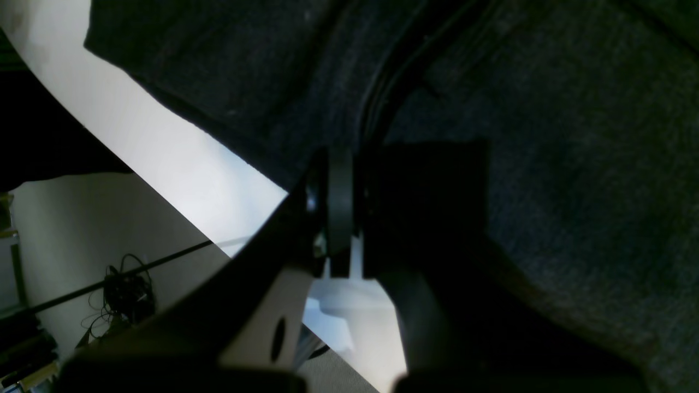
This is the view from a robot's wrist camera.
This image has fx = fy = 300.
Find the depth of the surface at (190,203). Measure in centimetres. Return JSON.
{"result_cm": 19.2}

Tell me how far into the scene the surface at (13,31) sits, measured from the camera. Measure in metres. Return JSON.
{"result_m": 0.251}

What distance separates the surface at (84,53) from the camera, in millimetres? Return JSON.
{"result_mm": 209}

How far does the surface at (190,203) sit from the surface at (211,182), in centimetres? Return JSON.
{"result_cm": 2.7}

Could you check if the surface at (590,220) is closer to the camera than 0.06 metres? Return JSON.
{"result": false}

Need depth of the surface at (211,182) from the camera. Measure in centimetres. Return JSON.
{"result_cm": 17.8}

